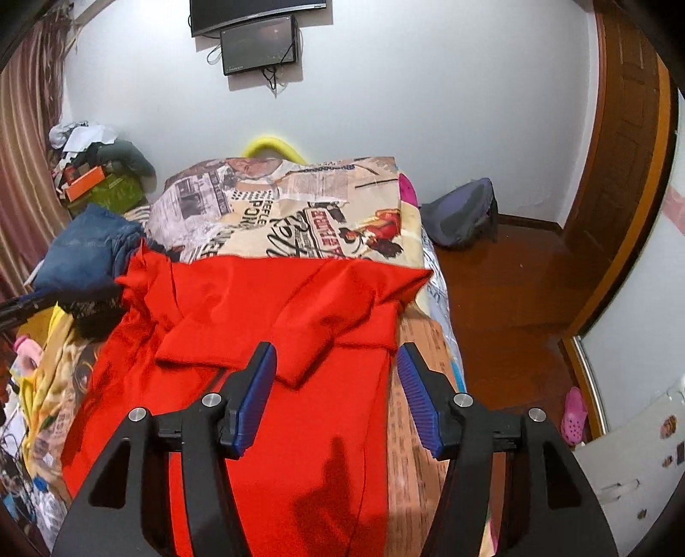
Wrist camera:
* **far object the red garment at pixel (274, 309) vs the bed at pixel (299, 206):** the bed
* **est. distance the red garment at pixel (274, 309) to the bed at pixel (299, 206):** 41.6 centimeters
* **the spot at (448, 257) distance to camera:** 128.7 centimeters
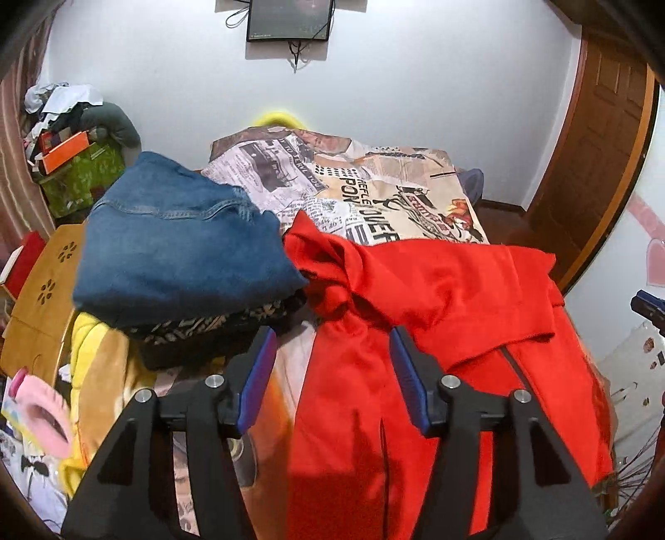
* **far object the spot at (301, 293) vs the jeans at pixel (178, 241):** the spot at (301, 293)
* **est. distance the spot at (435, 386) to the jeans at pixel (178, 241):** 23.8 centimeters
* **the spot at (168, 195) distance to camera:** 26.3 centimeters
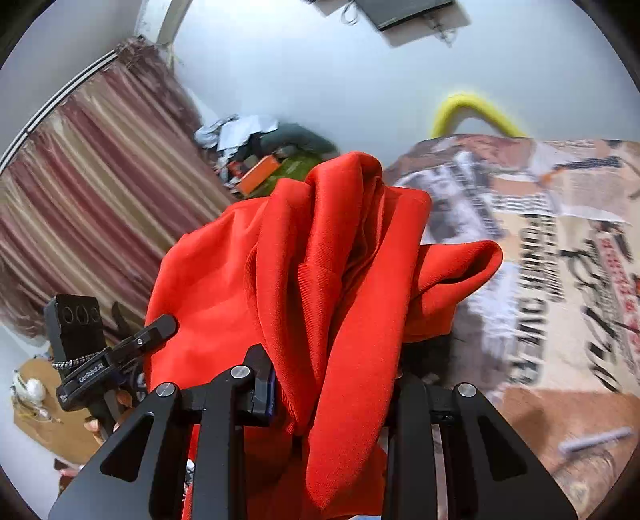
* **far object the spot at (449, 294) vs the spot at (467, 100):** the spot at (467, 100)
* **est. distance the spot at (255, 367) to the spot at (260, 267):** 3.6 centimeters
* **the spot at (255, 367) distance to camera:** 8.2 centimeters
